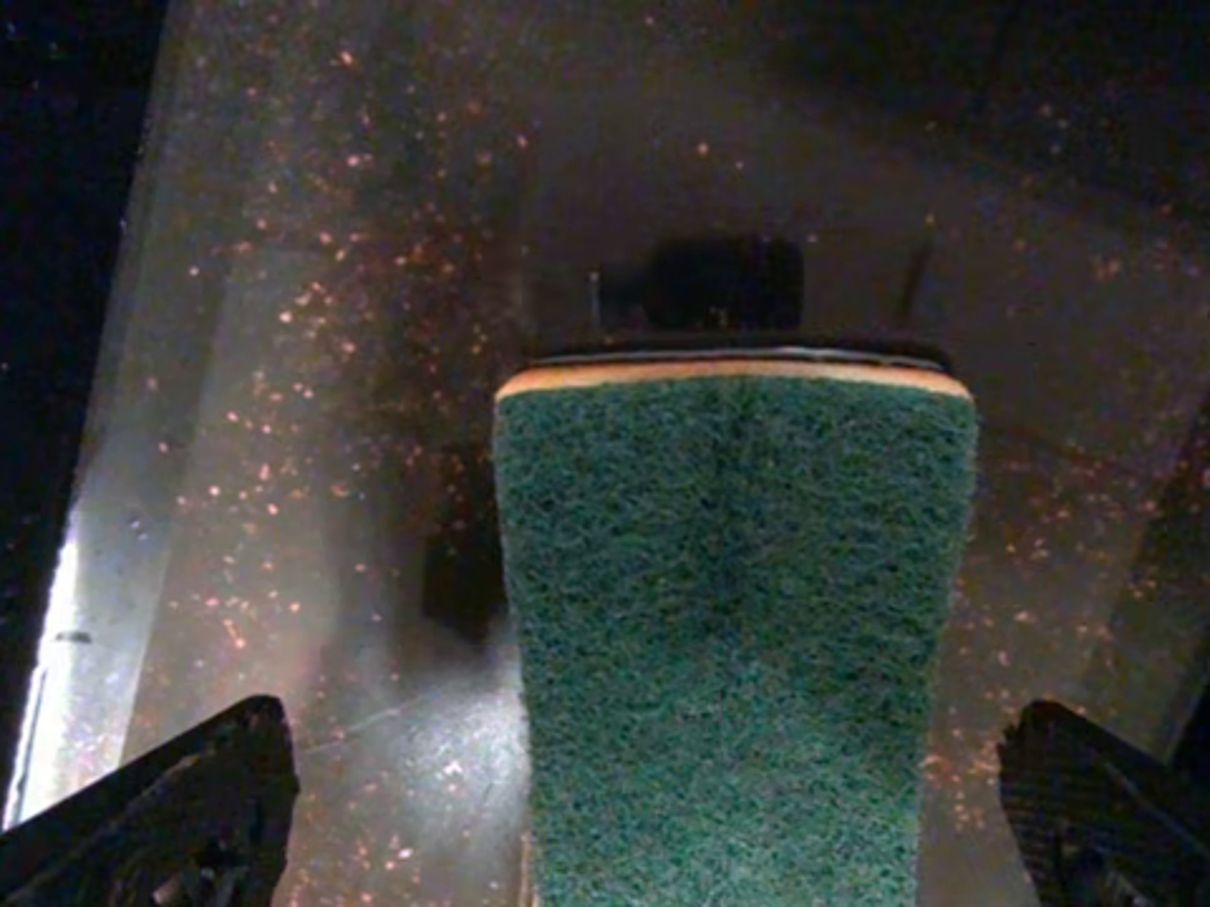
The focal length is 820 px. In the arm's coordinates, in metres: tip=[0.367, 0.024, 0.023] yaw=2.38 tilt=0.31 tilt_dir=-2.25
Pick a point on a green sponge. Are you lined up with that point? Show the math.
Green sponge: pixel (734, 628)
Spot straight below the gripper: (641, 738)
Error right in the image ≈ 0.011 m
Error up in the image ≈ 0.015 m
Image right, in the arm's axes = (cos(yaw), sin(yaw)) = (cos(2.38), sin(2.38)) = (-0.724, 0.690)
Image up, in the arm's axes = (-sin(yaw), cos(yaw)) = (-0.690, -0.724)
Move = error right · image right + error up · image up = 0.011 · (-0.724, 0.690) + 0.015 · (-0.690, -0.724) = (-0.018, -0.003) m
Target = tip + move = (0.367, 0.024) + (-0.018, -0.003) = (0.349, 0.021) m
Distance to move = √((-0.018)² + (-0.003)²) = 0.018 m
Lined up (within 0.02 m)? 0.018 < 0.02, so yes
